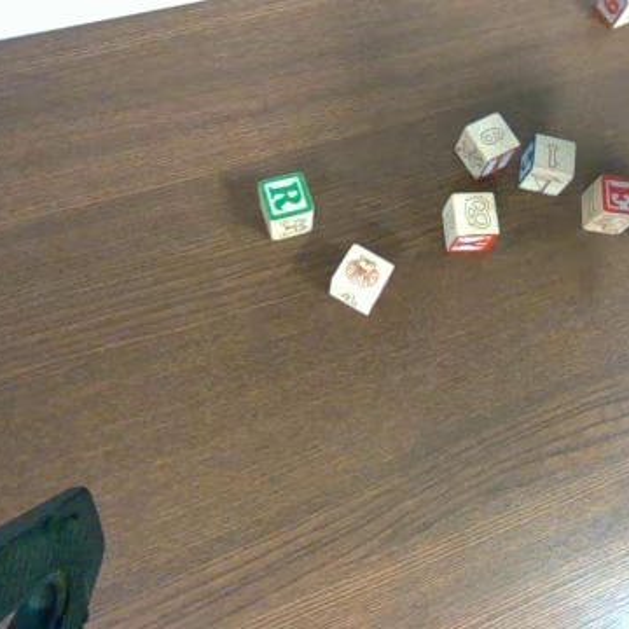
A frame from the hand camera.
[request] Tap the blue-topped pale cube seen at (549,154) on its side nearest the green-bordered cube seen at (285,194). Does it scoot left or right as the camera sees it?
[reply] right
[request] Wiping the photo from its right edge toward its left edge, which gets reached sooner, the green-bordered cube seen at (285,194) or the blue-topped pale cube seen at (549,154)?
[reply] the blue-topped pale cube
